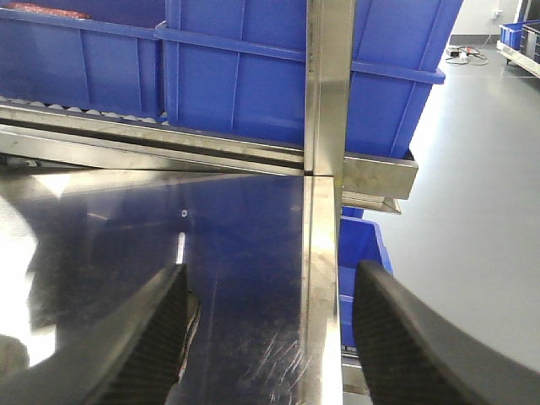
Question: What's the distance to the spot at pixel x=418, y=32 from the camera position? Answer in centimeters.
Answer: About 66 centimeters.

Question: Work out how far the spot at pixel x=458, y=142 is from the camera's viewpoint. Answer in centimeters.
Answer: It's 263 centimeters away.

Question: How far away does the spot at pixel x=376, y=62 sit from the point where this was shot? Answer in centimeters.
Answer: The camera is 69 centimeters from the spot at pixel x=376, y=62.

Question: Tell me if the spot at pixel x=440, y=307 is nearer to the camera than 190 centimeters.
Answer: Yes

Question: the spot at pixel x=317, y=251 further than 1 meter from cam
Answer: No

